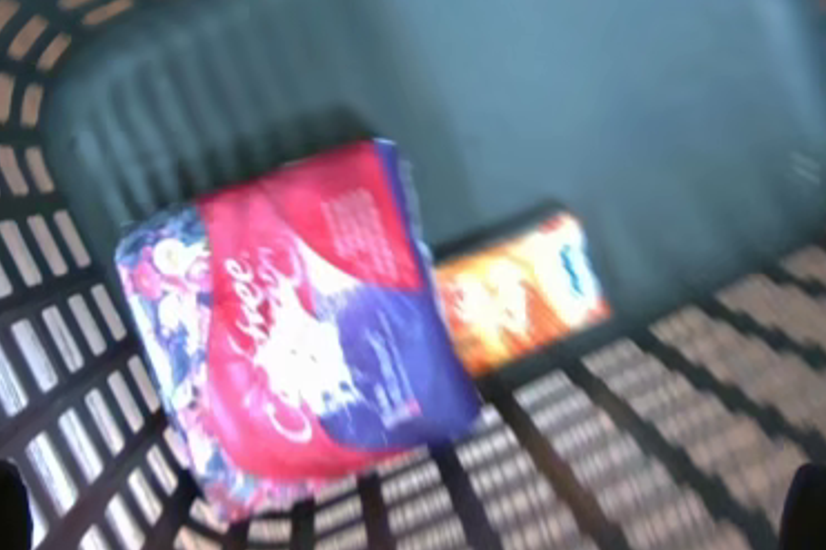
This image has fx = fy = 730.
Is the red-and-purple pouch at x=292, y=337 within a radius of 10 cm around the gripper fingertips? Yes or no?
No.
